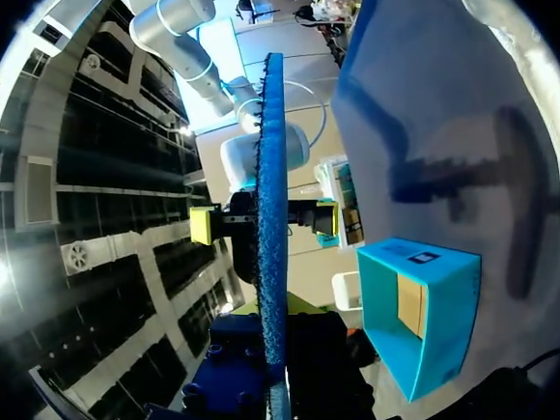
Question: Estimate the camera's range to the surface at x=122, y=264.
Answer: The surface at x=122, y=264 appears at a camera distance of 328.0 centimeters.

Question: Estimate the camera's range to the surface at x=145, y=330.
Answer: The surface at x=145, y=330 appears at a camera distance of 325.0 centimeters.

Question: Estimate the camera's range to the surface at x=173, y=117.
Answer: The surface at x=173, y=117 appears at a camera distance of 539.3 centimeters.

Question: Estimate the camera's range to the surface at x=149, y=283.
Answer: The surface at x=149, y=283 appears at a camera distance of 386.5 centimeters.

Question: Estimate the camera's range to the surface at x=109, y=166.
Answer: The surface at x=109, y=166 appears at a camera distance of 323.1 centimeters.

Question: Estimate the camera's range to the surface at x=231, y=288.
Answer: The surface at x=231, y=288 appears at a camera distance of 696.7 centimeters.

